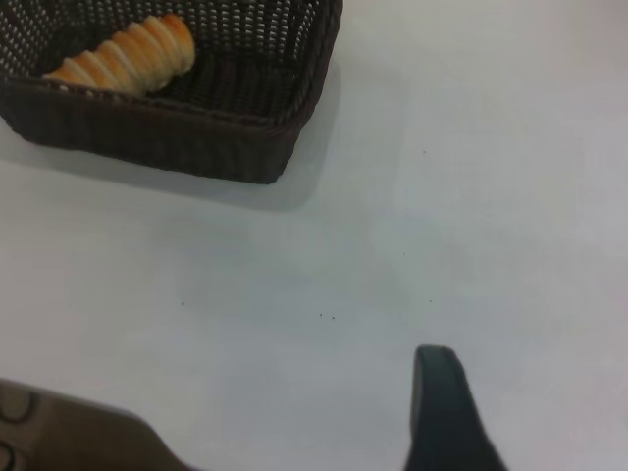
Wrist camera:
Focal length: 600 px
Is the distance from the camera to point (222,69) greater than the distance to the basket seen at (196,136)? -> Yes
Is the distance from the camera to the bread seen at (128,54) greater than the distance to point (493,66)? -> No
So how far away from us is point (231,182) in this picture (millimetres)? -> About 528 mm.
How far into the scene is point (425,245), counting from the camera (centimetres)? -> Its depth is about 50 cm.
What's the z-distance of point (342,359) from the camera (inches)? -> Roughly 18 in from the viewpoint.
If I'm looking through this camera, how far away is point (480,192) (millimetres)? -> About 530 mm.
